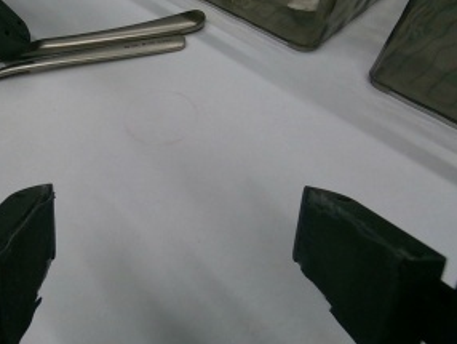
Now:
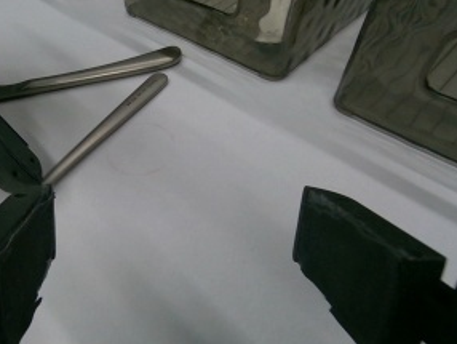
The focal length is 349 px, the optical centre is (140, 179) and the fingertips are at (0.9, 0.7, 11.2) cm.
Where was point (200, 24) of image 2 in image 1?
out of view
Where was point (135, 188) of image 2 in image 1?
[152, 156]
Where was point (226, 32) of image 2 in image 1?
out of view
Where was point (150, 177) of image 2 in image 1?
[169, 147]
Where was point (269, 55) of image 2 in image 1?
[301, 24]
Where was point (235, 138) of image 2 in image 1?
[262, 110]
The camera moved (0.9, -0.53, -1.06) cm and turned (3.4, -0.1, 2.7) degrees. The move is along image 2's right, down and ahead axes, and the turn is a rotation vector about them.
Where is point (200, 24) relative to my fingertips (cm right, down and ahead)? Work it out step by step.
In image 1: out of view, so can't triangulate
Estimated depth ≈ 23.2 cm
Right of the camera = (x - centre x) · depth / focal length = (200 - 140) · 23.2 / 349 = 4.0 cm
Down from the camera = (y - centre y) · depth / focal length = (24 - 179) · 23.2 / 349 = -10.3 cm
Offset = (right, down, depth) - fingertips = (4.0, -10.3, 23.2) - (0.9, 0.7, 11.2) = (3.1, -11.0, 12.0) cm
Between the fingers? no
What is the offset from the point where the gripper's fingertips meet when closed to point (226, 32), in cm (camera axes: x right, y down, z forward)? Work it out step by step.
In image 1: out of view, so can't triangulate
Estimated depth ≈ 22.0 cm
Right of the camera = (x - centre x) · depth / focal length = (226 - 140) · 22.0 / 349 = 5.4 cm
Down from the camera = (y - centre y) · depth / focal length = (32 - 179) · 22.0 / 349 = -9.3 cm
Offset = (right, down, depth) - fingertips = (5.4, -9.3, 22.0) - (0.9, 0.7, 11.2) = (4.5, -10.0, 10.8) cm
Between the fingers? no
